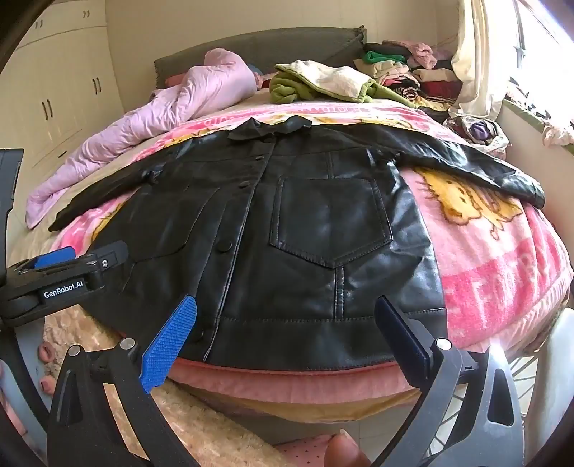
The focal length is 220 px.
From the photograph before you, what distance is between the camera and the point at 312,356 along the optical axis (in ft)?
0.488

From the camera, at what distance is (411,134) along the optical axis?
0.374 metres

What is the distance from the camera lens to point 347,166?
0.333 m

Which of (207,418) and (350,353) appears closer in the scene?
(350,353)

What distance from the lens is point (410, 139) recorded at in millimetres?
368

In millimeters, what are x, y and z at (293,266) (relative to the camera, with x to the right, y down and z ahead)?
(7, 29, 204)

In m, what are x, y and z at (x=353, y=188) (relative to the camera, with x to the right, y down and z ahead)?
(0.091, -0.063, 0.280)

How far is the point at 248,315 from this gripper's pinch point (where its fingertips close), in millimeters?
65

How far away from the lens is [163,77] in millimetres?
1609

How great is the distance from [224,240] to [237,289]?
0.205 ft

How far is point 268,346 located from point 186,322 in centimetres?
8.4

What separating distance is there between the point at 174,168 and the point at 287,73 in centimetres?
84.0

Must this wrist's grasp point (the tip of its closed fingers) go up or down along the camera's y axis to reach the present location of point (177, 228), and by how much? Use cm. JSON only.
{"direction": "up", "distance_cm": 4.5}

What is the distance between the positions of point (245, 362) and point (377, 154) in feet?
1.165

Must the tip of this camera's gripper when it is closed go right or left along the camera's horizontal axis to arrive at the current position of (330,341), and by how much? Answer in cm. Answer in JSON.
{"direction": "right", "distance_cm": 3.4}

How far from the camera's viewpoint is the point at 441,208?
250 mm

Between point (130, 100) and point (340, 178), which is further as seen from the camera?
point (130, 100)

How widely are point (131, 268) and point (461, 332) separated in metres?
0.366

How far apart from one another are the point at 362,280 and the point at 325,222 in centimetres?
8.0

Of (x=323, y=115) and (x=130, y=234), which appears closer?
(x=130, y=234)

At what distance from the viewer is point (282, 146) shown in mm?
423

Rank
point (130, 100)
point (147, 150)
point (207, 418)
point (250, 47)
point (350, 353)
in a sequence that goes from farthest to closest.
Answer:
point (130, 100) → point (250, 47) → point (147, 150) → point (207, 418) → point (350, 353)

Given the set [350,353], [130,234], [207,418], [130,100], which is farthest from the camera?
[130,100]

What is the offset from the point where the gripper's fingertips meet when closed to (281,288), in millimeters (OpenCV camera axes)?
(-5, 10, 61)

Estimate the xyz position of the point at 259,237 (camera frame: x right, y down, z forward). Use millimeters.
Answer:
(-27, 2, 232)

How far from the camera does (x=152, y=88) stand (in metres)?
1.817

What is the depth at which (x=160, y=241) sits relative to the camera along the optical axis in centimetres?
24.2
